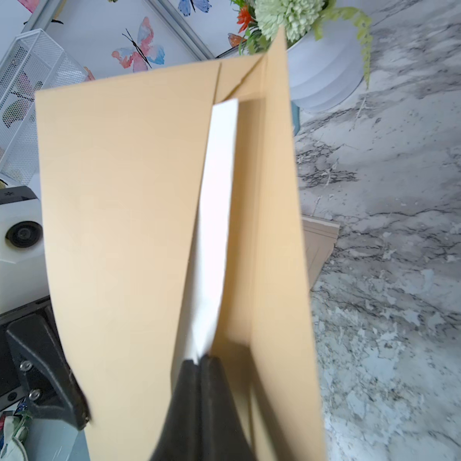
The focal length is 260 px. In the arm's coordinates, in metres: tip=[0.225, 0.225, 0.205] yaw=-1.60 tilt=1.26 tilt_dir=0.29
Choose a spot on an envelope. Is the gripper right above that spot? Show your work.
Envelope: pixel (123, 128)
Going straight down, the gripper lands at: (371, 416)
Gap right in the picture ≈ 0.017 m (as if seen from straight overhead; perspective puts the point's pixel left of the landing spot)
Gap up in the picture ≈ 0.069 m
Picture right, in the arm's axes = (cos(yaw), sin(yaw)) = (cos(-1.60), sin(-1.60)) = (-0.029, -1.000)
Picture up, in the arm's axes = (-sin(yaw), cos(yaw)) = (1.000, -0.029)
Move = gap right × picture right + gap up × picture up = 0.017 × (-0.029, -1.000) + 0.069 × (1.000, -0.029) = (0.069, -0.019) m
Target = tip + move = (0.225, 0.225) + (0.069, -0.019) = (0.294, 0.206) m
Length of the move = √(0.069² + (-0.019)²) = 0.072 m
Lined up (within 0.02 m)? 0.072 ≥ 0.02, so no
